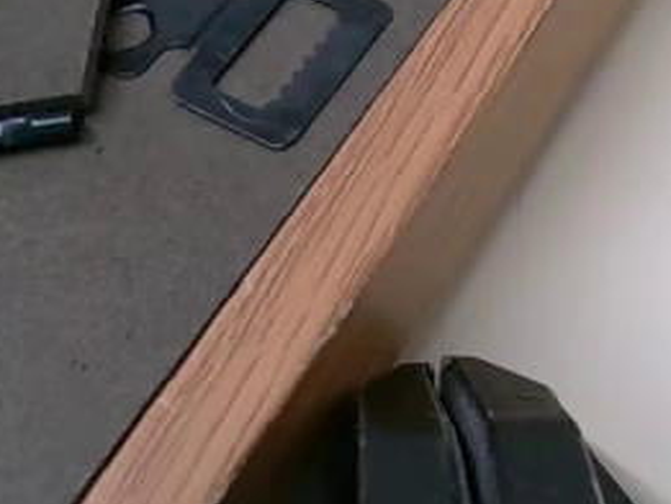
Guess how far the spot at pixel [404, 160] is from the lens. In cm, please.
8.9
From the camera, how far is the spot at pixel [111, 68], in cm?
10.6
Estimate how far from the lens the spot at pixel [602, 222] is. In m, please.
0.115
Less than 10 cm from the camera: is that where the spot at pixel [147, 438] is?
yes
